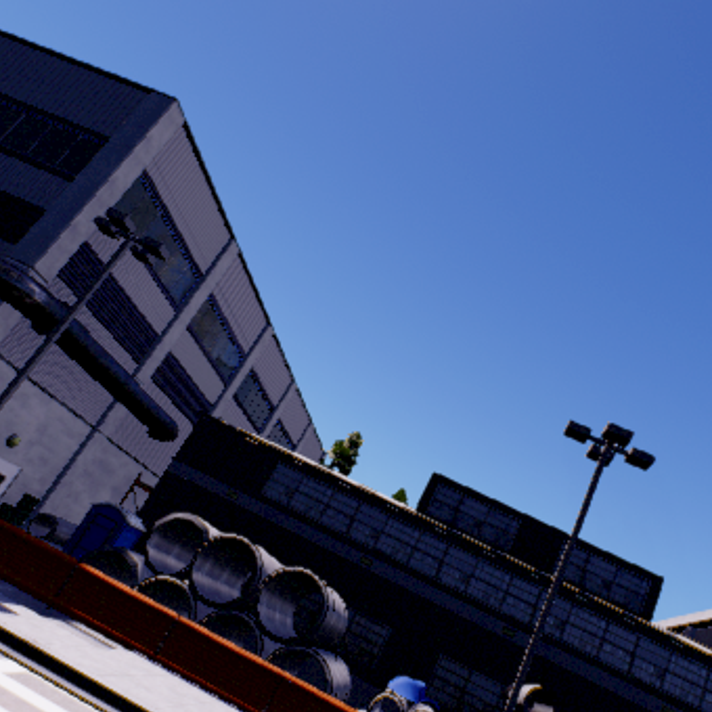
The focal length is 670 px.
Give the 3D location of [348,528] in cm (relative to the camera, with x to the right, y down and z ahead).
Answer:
(-15, 688, 2661)

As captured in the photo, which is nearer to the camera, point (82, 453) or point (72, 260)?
point (72, 260)

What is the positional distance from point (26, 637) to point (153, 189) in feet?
54.4

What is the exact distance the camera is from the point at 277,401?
44.5m

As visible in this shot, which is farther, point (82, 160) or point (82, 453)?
point (82, 453)

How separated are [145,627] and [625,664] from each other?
16948 mm

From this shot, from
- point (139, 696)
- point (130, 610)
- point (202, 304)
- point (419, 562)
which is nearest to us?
point (139, 696)

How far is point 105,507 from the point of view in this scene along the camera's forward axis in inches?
940

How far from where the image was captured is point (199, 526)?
70.0 ft

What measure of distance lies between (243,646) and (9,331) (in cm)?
1345

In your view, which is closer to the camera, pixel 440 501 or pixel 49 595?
pixel 49 595

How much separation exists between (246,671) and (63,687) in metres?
5.67

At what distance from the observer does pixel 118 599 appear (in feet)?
57.3

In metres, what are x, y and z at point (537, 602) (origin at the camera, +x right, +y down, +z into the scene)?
(6.98, 9.39, 24.69)

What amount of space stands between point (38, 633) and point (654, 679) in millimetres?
20493

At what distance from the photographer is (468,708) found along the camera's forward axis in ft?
76.8

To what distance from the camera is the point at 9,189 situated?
22.8m

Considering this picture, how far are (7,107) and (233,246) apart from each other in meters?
9.79

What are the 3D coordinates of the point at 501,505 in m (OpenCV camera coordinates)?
(6.61, 6.71, 29.20)

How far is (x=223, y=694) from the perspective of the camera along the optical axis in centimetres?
1619

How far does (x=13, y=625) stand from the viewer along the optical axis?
13170mm

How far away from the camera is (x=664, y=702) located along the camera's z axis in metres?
22.7

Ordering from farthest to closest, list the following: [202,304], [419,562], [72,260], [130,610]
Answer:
[202,304]
[419,562]
[72,260]
[130,610]
